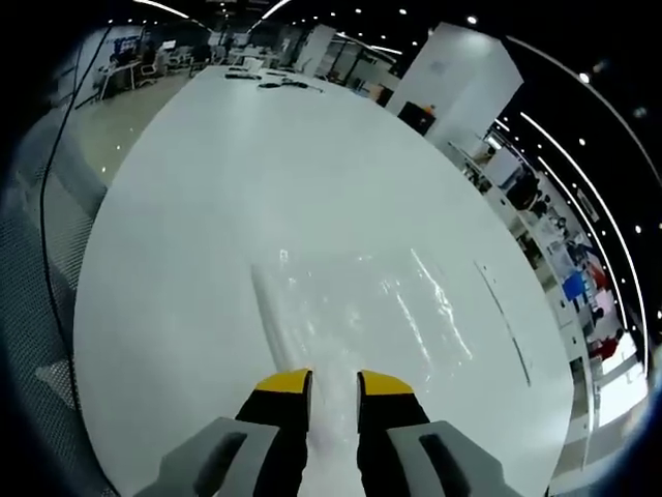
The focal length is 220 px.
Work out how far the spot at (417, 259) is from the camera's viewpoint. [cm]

28.3 centimetres

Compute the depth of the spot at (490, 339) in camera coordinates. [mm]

259 millimetres

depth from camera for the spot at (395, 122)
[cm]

92.0 centimetres

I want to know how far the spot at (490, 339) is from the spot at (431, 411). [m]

0.177 metres

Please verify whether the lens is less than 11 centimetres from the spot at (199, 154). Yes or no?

No

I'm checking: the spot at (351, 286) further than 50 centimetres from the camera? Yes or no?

No

